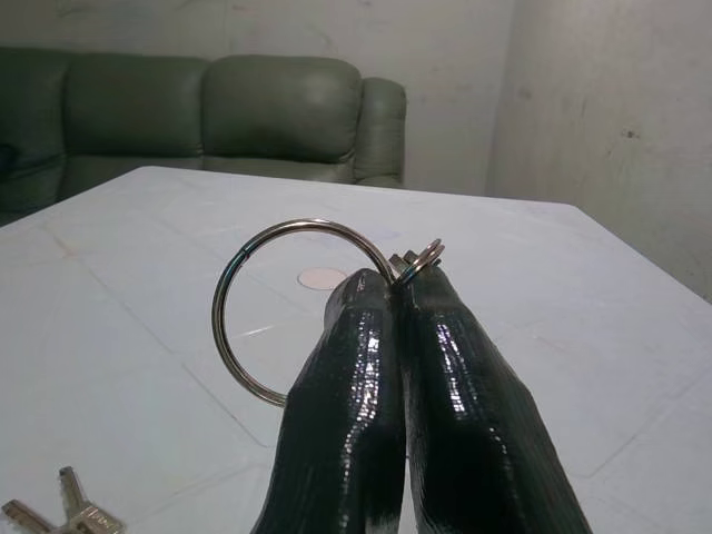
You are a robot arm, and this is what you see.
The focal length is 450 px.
(1) I want to know how far the spot at pixel <210, 236> is from the camera.
A) 52.2cm
B) 24.1cm
C) 112.9cm
Solution: A
(2) Tell me how far into the scene the spot at pixel <150, 506> sits, measured from the camera.
A) 30.4cm
B) 44.9cm
C) 20.7cm
Solution: C
(3) Compute the depth of the spot at pixel <551, 384> in camera coordinates.
A) 15.4cm
B) 30.5cm
Solution: B
(4) What's the as-the-crow-flies distance from the spot at pixel <573, 37> to the spot at pixel <137, 470>?
A) 113.2cm
B) 193.3cm
Solution: A
(5) What's the camera's distance to the spot at pixel <296, 305>?
A) 21.6cm
B) 38.3cm
Solution: B
(6) Give the depth of the spot at pixel <426, 309> relative to the camera.
A) 7.5cm
B) 1.5cm
C) 4.4cm
D) 2.6cm
Solution: A
(7) How far away from the viewer does the spot at pixel <573, 37> sit?
A) 98.7cm
B) 62.8cm
Solution: A
(8) i need the depth for the spot at pixel <137, 470>
A) 15.0cm
B) 22.5cm
Solution: B
